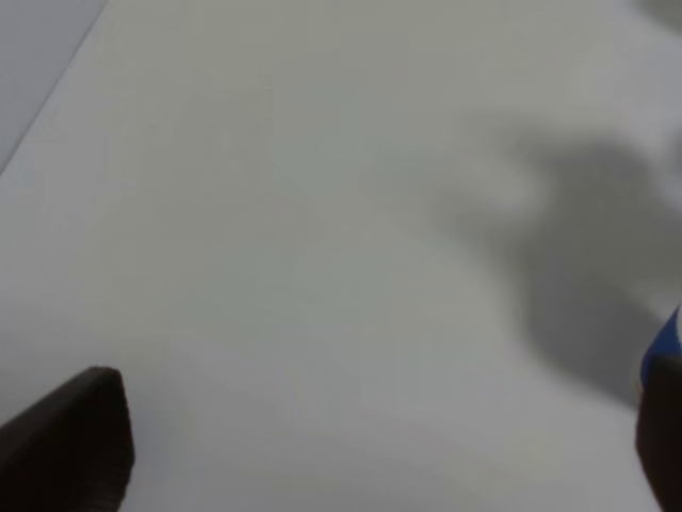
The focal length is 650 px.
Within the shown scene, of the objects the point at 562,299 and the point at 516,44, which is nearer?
the point at 562,299

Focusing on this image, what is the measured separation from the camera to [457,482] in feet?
1.070

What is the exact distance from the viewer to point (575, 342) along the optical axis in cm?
38.3

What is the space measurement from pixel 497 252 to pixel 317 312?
0.127 metres

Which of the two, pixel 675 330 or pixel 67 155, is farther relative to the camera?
pixel 67 155

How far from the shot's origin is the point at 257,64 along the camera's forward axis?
0.522 m

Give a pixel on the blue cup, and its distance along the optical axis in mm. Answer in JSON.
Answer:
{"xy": [667, 341], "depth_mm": 330}

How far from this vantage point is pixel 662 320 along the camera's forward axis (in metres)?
0.396

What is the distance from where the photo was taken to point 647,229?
44.1 cm

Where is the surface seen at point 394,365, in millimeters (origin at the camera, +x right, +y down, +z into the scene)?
(31, 64, 367)

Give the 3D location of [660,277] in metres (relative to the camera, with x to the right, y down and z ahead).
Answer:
(0.204, 0.016, 0.416)

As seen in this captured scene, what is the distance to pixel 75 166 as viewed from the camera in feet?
1.484

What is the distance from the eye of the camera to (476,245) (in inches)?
16.76

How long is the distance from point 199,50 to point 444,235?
0.259 meters

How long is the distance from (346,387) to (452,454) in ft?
0.214

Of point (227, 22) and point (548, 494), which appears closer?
point (548, 494)

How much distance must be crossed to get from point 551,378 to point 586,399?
0.021 metres

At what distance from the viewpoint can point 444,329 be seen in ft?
1.260
